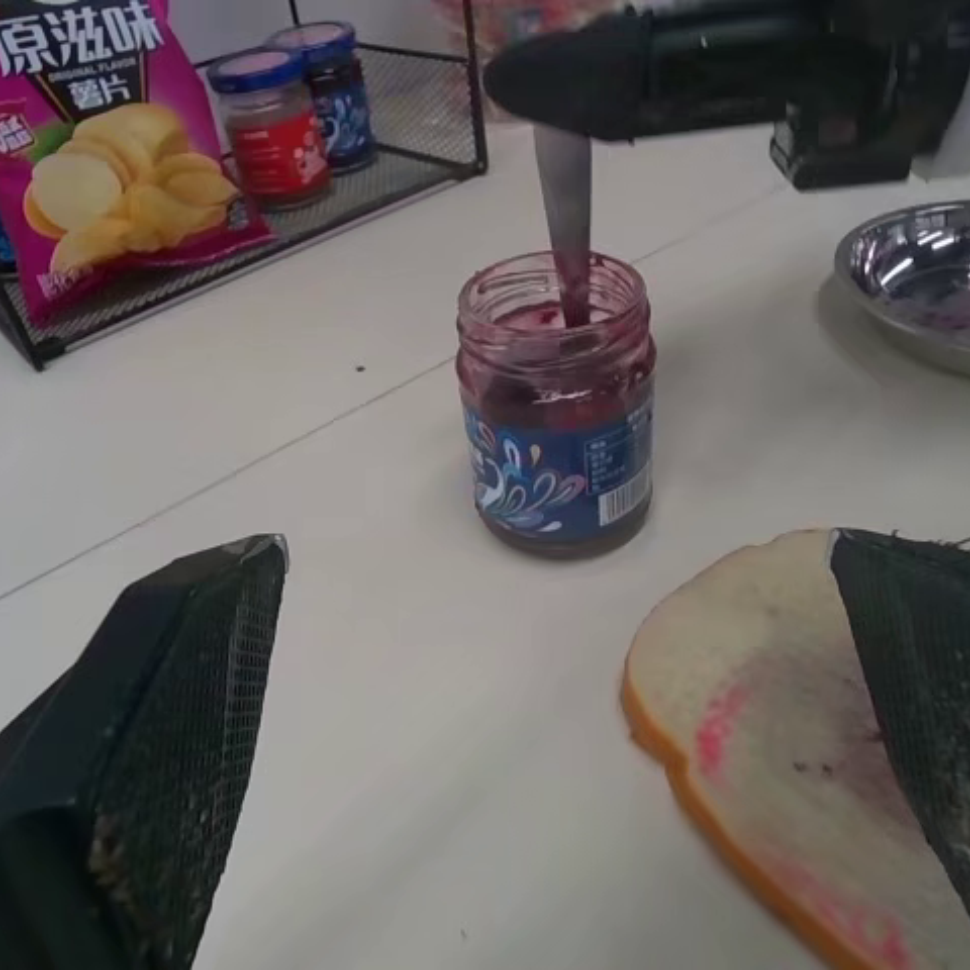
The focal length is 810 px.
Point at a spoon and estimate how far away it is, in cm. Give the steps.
Position in the image: (560, 225)
Edges: (562, 132), (562, 310)
Size in pixels = 310 - 132 = 178 px
Real size ≈ 4.9 cm
Depth = focal length · real size / size in pixels = 810 · 4.9 / 178 = 22.3 cm
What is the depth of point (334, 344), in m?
0.384
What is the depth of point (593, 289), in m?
0.234
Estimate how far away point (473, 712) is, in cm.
22.0
